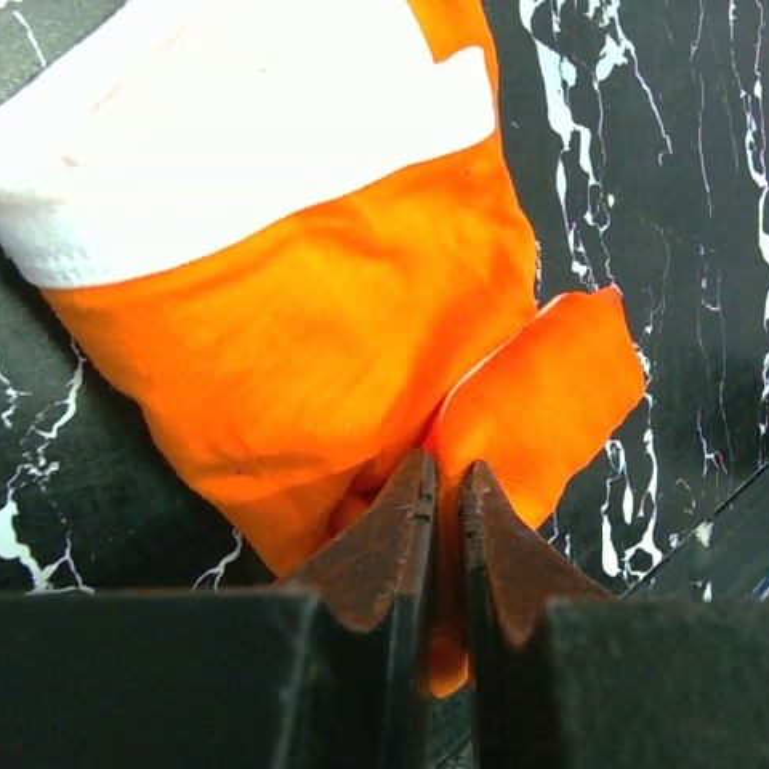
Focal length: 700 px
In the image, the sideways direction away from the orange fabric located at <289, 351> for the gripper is right.
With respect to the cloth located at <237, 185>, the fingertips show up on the right side of the frame.
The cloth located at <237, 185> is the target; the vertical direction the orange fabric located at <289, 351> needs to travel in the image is up.
